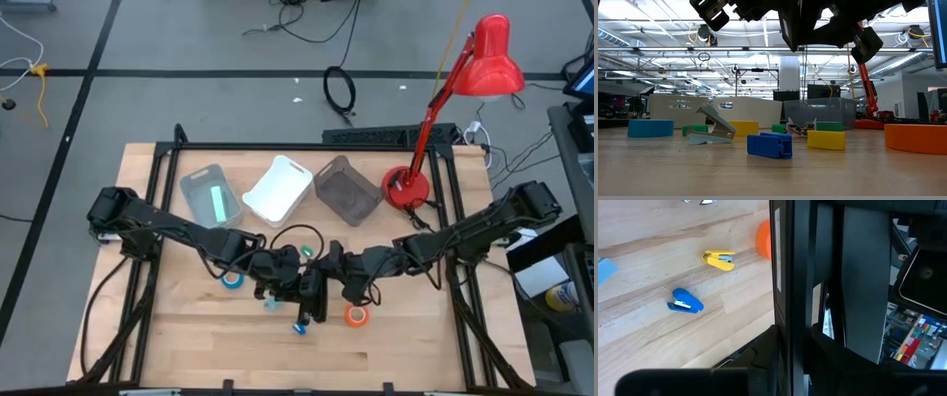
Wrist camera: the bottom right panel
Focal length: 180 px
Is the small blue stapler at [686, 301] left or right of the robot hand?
left

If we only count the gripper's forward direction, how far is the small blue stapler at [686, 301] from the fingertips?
10 cm

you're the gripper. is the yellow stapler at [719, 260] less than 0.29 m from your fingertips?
yes

